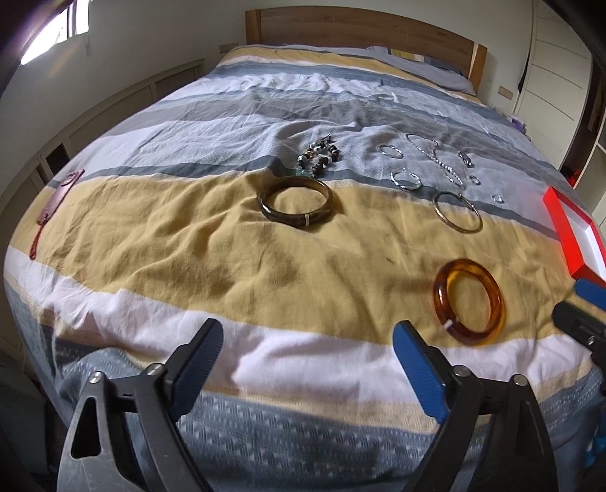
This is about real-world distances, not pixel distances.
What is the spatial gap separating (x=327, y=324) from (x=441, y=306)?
0.290 feet

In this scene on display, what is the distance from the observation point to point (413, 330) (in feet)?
0.31

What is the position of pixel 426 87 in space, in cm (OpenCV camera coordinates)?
(59.0, -85.2, 82.2)

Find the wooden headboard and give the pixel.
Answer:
(363, 32)

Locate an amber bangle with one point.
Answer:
[470, 301]

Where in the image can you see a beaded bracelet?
[320, 155]

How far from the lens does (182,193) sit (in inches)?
9.25

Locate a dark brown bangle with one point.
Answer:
[296, 202]

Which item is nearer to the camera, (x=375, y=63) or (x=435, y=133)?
(x=435, y=133)

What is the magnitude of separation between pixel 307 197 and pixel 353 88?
587mm

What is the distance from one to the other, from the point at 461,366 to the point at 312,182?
22.0 cm

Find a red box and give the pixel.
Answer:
(573,235)

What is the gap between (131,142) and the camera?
339 millimetres

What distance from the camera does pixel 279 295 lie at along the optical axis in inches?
6.51

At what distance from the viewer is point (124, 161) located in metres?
0.29

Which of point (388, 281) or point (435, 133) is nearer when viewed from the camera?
point (388, 281)

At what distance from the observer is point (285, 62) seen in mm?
932

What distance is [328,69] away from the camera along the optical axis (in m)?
0.83

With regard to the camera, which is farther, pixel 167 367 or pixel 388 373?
pixel 388 373

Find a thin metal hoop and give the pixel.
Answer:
(457, 211)

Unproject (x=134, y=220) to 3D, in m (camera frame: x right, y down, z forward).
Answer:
(-0.204, -0.045, 0.216)

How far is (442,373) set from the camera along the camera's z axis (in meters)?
0.07

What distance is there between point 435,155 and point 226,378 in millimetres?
412
